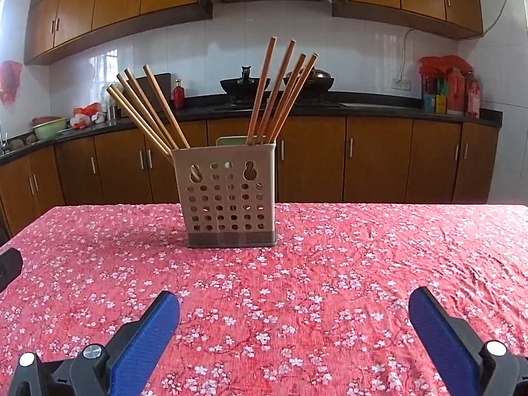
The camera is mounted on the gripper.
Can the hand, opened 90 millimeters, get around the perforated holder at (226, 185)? No
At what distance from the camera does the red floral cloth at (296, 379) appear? 195 millimeters
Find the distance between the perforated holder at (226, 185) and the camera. 348 millimeters
